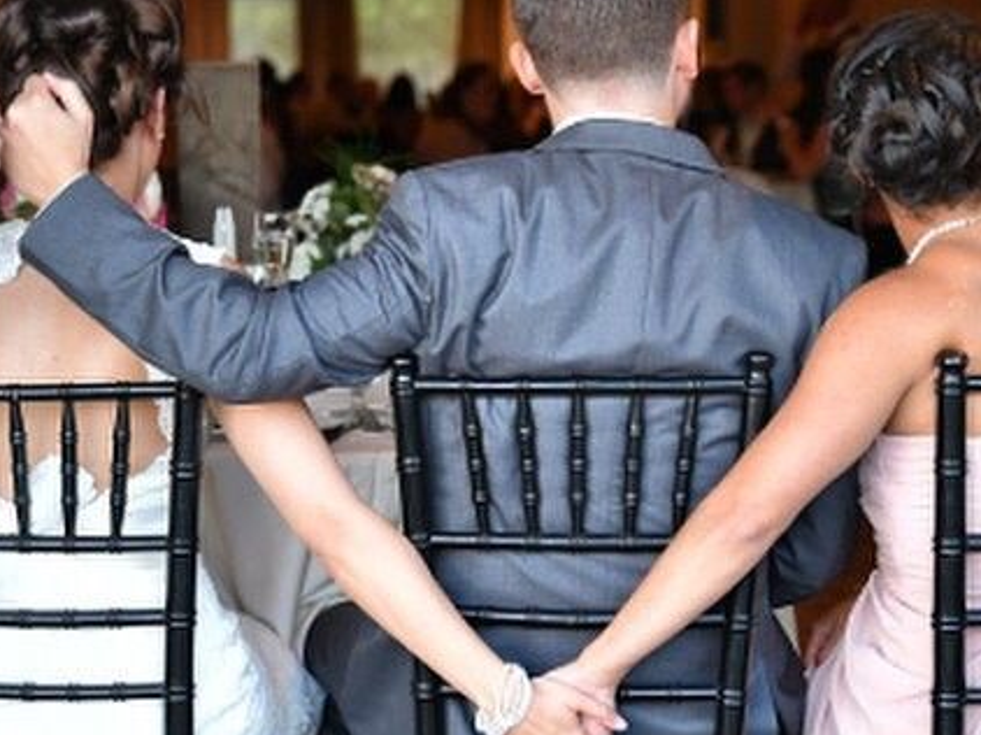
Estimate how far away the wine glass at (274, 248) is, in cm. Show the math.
Endpoints: (277, 211), (268, 284)
Real size: about 12.3 cm
Apparent size = sqrt((277 - 268)^2 + (284 - 211)^2) = 74 px
Focal length: about 2180 px
Distance = focal length * real size / apparent size = 2180 * 12.3 / 74 = 362.4 cm
